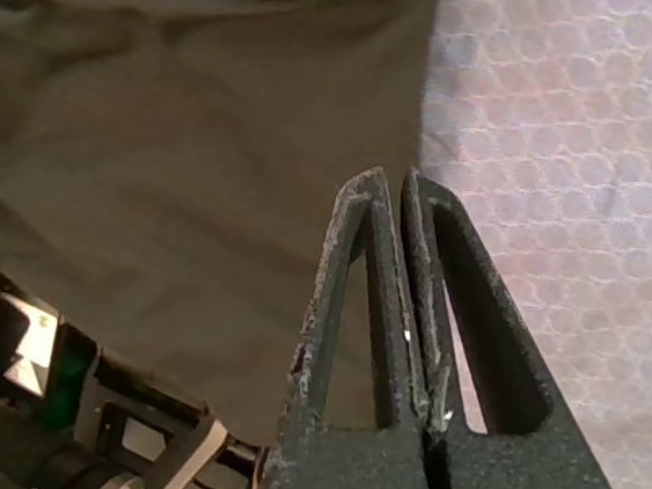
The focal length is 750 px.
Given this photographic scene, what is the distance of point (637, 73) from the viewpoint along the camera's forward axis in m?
0.164

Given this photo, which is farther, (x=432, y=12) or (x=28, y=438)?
(x=28, y=438)

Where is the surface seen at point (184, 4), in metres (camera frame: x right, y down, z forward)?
(-0.032, -0.054, 0.166)

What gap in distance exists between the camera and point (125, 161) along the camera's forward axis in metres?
0.212

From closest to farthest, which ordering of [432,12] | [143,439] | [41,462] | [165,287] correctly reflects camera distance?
[432,12] < [165,287] < [41,462] < [143,439]

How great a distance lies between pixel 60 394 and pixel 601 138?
728 millimetres

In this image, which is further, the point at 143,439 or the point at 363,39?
the point at 143,439

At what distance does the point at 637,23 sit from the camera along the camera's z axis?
6.29 inches

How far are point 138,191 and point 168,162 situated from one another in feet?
0.051

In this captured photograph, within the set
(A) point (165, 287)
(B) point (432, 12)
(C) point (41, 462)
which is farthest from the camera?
(C) point (41, 462)

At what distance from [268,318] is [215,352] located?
23 millimetres

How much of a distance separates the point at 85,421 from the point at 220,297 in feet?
1.992

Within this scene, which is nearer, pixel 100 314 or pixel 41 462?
pixel 100 314

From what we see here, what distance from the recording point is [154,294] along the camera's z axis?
23.1cm

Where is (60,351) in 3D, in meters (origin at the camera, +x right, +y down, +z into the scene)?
(-0.271, 0.108, 0.775)

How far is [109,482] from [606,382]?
0.349 meters

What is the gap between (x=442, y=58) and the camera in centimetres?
17.8

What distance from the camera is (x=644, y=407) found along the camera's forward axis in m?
0.193

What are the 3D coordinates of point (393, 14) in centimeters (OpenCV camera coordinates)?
(1.5, -5.1, 16.2)

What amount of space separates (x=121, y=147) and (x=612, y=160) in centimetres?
13.1

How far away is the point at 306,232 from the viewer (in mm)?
199

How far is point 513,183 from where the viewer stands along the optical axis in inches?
7.20

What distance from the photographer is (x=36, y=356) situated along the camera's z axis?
0.787 metres
